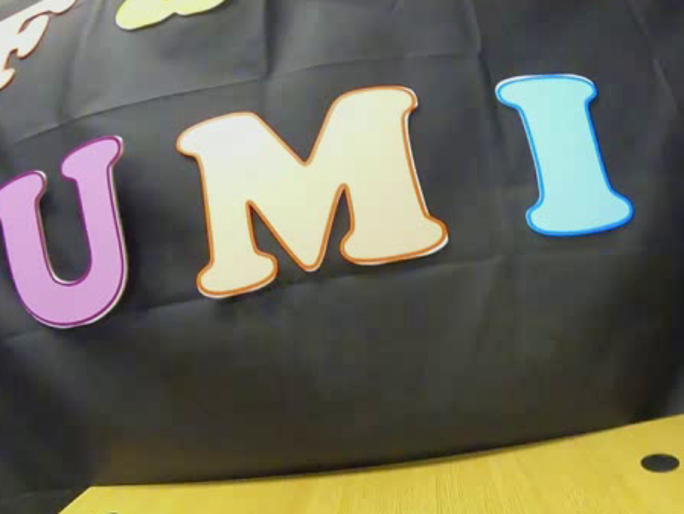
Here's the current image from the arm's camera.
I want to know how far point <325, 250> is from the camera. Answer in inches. 26.6 in
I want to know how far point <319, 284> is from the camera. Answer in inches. 26.5 in
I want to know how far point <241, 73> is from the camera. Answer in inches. 28.1 in
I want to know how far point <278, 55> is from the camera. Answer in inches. 28.3 in
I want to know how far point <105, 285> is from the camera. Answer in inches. 25.8 in
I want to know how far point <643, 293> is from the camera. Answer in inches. 26.1 in
